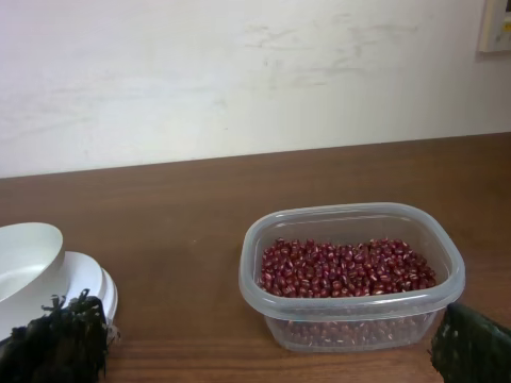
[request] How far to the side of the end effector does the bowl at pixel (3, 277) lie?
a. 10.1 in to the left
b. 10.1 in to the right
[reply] a.
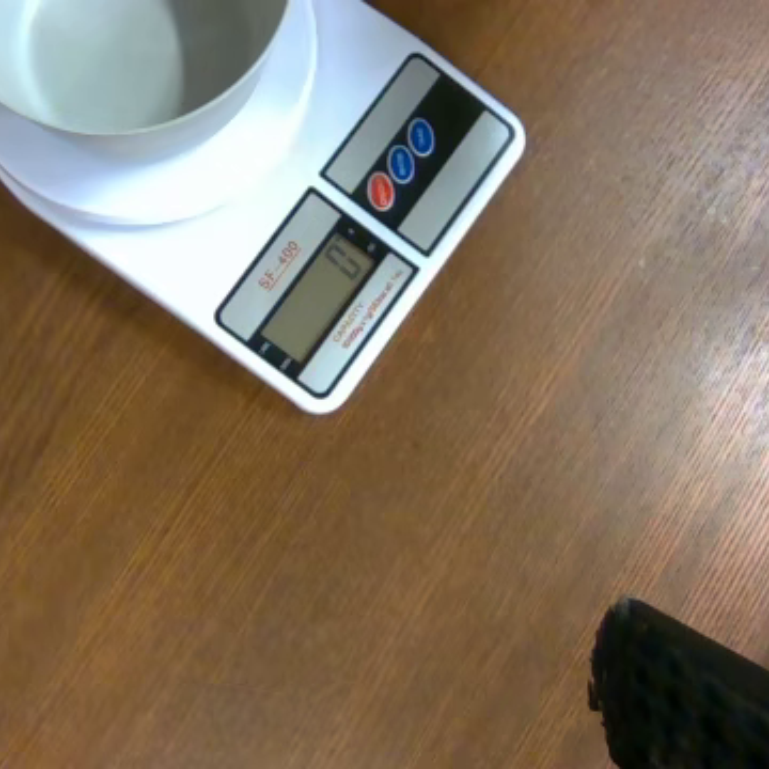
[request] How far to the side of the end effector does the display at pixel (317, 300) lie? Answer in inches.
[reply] 0.6 in to the right
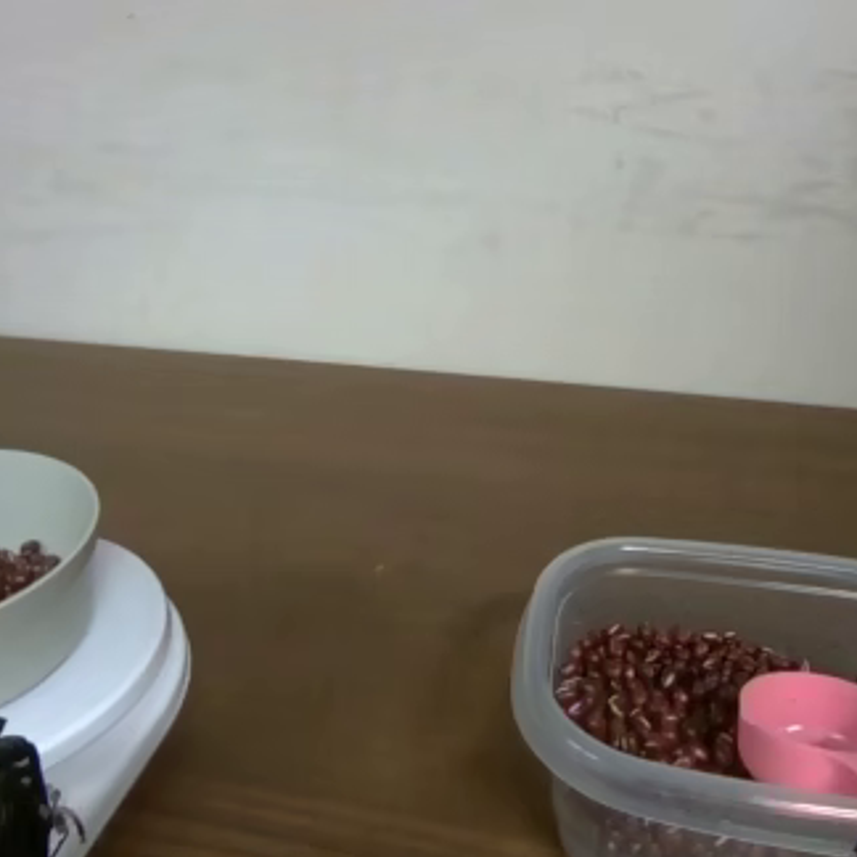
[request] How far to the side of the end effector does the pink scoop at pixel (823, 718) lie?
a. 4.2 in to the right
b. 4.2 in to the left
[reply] a.
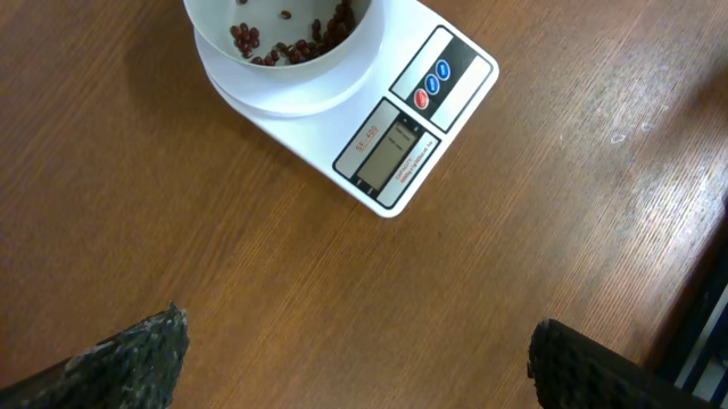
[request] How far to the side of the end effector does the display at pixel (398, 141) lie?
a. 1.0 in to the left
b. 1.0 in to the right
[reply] b.
